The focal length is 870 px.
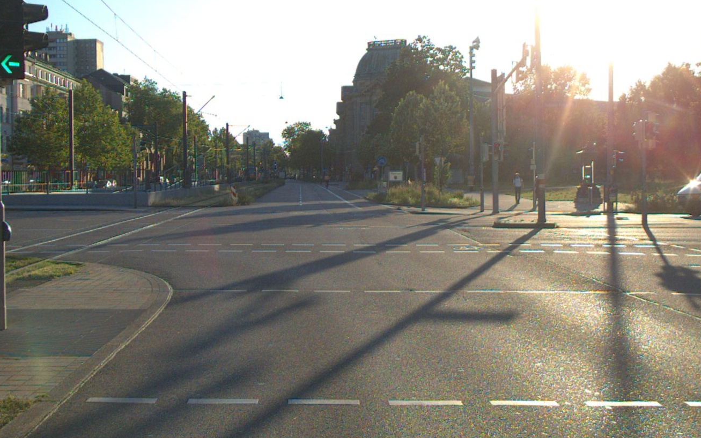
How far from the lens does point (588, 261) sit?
16.0 metres

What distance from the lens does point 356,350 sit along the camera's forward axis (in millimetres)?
7730

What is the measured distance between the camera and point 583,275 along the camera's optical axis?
1377cm

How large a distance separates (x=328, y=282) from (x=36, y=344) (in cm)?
558

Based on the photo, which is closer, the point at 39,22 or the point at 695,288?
the point at 39,22

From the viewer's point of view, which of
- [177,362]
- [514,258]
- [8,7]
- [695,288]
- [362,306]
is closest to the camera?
[177,362]

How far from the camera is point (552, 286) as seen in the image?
1258 centimetres

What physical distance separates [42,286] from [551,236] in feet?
45.7

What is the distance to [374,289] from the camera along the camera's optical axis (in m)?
12.0

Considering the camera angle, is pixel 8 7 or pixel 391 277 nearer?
pixel 8 7

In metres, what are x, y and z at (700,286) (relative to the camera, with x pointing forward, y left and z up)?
(12.94, -5.15, -0.94)

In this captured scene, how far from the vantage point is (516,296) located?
11.4 m

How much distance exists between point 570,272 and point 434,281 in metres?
2.64

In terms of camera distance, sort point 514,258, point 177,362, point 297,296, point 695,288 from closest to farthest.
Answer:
point 177,362, point 297,296, point 695,288, point 514,258

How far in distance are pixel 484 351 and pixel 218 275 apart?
654cm

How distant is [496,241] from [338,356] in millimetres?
13713

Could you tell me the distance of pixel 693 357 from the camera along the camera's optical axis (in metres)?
7.68

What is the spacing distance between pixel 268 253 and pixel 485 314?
819 centimetres

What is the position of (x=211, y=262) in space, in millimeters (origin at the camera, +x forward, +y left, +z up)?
(15657, 2521, -746)

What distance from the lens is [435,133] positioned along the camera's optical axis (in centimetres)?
5528

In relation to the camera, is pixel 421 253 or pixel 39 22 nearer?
pixel 39 22

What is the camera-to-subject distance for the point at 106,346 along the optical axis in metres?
7.79

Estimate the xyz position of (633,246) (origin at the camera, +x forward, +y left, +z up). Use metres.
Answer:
(19.58, -6.33, -0.58)
